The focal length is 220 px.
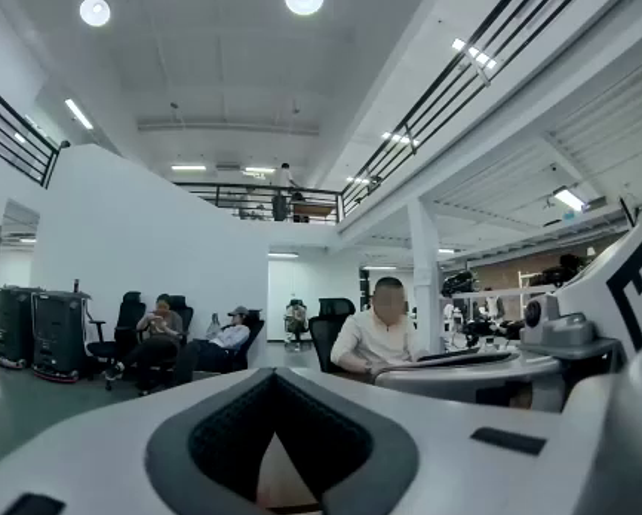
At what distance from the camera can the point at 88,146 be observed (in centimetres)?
247.7

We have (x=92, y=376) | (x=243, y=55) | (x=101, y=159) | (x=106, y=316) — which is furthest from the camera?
(x=243, y=55)

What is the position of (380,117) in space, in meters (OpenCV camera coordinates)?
(1.646, -3.579, 5.352)

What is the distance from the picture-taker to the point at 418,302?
2.735 meters

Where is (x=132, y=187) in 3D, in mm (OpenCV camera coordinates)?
(-2908, -1146, 2663)

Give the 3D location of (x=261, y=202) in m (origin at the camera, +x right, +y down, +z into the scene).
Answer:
(-1.445, -1.384, 5.340)

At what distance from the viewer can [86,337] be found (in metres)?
1.820

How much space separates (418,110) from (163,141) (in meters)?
7.483

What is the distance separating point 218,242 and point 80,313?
6.959 feet

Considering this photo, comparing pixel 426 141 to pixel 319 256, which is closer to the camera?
pixel 426 141

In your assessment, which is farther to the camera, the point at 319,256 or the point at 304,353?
the point at 319,256

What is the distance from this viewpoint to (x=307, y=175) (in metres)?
8.159

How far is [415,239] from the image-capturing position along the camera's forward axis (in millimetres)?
2935

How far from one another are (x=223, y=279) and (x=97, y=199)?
252.8 centimetres

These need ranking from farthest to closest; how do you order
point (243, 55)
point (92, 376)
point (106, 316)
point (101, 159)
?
1. point (243, 55)
2. point (101, 159)
3. point (106, 316)
4. point (92, 376)

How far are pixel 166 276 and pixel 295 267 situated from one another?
11.578ft

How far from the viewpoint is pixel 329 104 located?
5.678m

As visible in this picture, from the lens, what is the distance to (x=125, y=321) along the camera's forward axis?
7.218 ft

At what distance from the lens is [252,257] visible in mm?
3130

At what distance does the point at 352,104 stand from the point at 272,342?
6.116 m

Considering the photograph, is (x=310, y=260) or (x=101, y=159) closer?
(x=101, y=159)

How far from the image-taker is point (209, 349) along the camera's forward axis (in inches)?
80.80

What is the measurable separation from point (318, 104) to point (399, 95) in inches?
88.10
